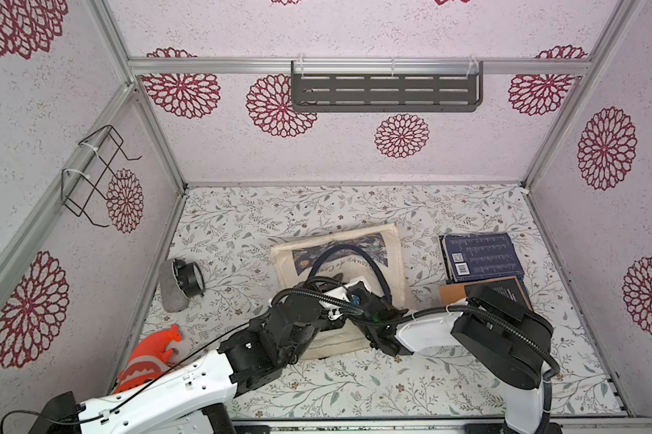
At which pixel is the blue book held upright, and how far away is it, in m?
(465, 255), 0.996 m
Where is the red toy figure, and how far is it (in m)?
(151, 357), 0.799 m
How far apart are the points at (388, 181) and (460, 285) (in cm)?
47.2
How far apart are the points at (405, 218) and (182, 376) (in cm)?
80.7
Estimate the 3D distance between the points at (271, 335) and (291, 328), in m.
0.04
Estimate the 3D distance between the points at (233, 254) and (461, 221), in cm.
69.9
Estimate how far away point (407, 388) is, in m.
0.83
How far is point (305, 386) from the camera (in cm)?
83.2
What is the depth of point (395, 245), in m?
0.93
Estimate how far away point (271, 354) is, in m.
0.57
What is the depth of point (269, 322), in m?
0.55
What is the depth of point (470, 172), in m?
1.26
